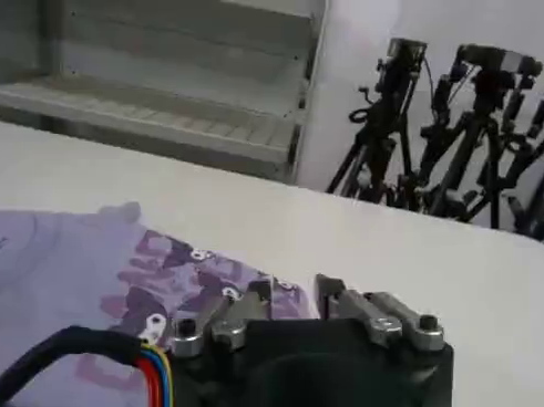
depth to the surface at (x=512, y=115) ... 43.5 inches.
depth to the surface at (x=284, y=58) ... 49.0 inches.
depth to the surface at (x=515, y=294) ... 16.7 inches.
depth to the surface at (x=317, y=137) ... 51.9 inches.
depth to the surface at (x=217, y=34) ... 49.2 inches.
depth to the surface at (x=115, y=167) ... 22.1 inches.
